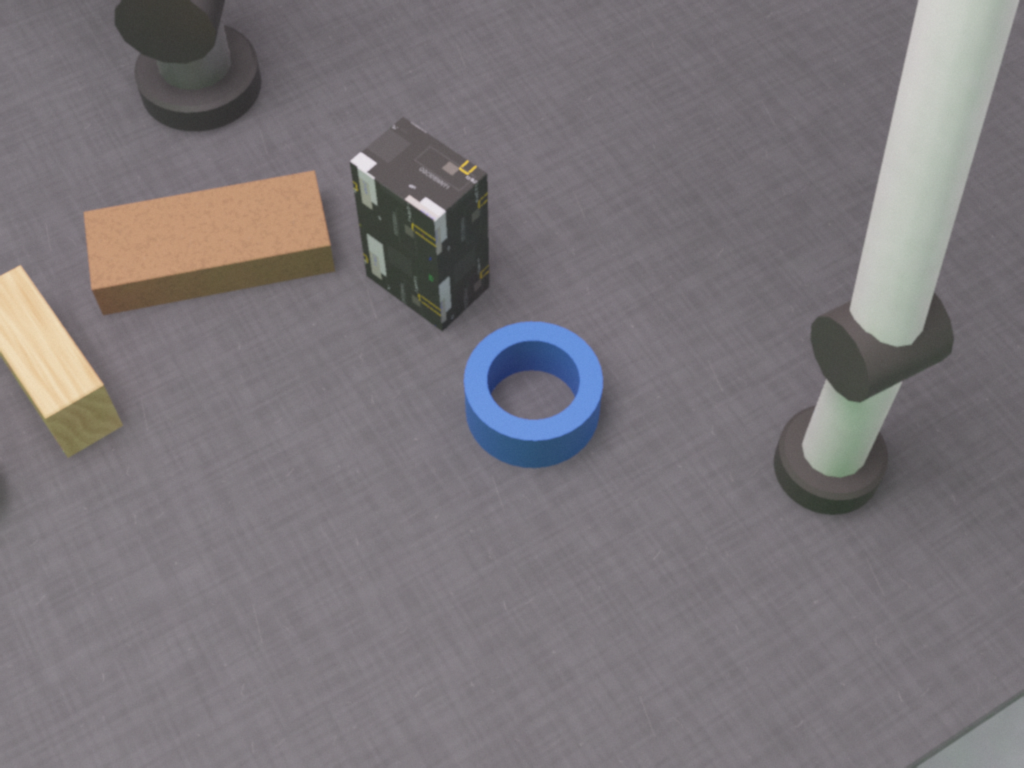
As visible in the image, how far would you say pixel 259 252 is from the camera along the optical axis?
121.5 cm

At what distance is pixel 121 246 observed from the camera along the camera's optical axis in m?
1.218

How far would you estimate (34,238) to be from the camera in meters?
1.273

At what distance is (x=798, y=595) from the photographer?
1.097 metres

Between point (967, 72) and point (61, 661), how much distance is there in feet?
2.515

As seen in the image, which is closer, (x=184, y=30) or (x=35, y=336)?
(x=35, y=336)

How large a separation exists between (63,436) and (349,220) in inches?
12.82

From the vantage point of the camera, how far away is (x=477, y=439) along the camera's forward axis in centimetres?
116.1

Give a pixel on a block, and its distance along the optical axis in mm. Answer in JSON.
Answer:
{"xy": [52, 367], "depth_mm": 1122}

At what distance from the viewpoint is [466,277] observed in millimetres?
1195

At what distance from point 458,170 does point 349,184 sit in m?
0.223

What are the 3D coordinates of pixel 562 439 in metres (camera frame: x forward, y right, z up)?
(1.122, 0.040, -0.044)

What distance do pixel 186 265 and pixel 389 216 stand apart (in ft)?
0.649

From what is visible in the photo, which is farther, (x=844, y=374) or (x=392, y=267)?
(x=392, y=267)

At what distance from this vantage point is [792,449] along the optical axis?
44.26 inches

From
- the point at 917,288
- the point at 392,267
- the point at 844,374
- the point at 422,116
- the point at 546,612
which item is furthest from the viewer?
the point at 422,116

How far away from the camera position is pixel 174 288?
122.0cm

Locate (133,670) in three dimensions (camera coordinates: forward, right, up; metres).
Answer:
(1.064, -0.287, -0.218)
